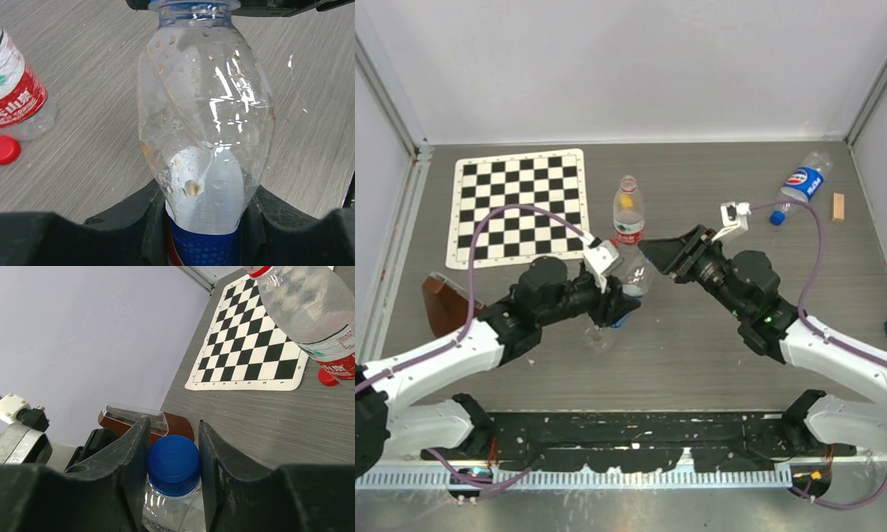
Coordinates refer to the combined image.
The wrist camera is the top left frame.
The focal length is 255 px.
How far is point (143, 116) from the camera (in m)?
0.091
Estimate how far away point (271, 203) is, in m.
0.091
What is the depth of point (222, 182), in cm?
8.0
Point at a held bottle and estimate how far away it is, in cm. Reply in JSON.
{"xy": [203, 117], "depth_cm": 7.9}
